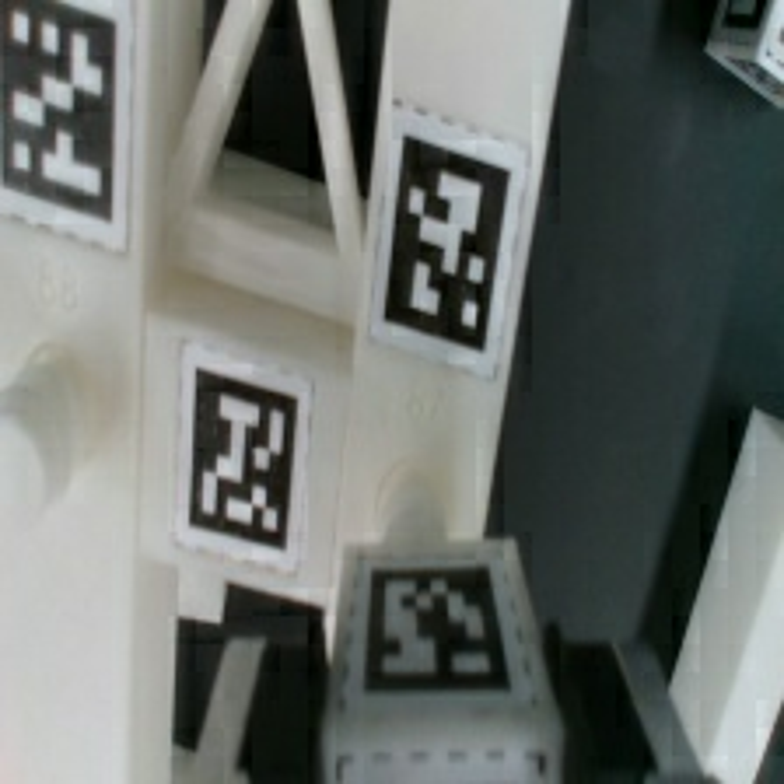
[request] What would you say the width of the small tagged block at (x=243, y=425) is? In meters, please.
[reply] about 0.03 m
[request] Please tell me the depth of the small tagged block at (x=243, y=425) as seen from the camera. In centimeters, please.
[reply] about 12 cm
